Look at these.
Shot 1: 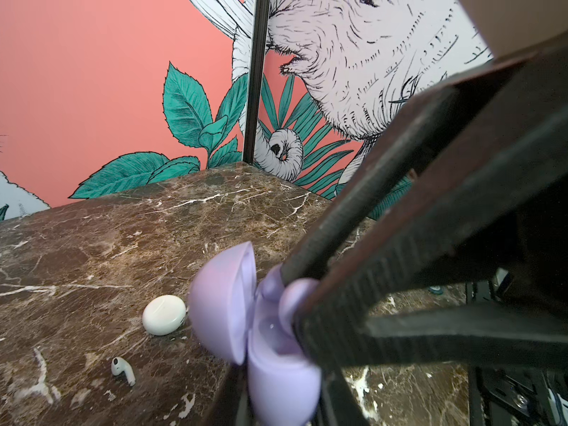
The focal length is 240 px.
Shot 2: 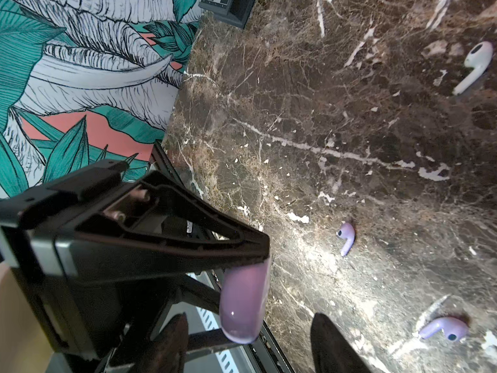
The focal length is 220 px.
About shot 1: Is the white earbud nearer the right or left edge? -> left
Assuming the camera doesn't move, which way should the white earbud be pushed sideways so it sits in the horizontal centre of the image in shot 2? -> left
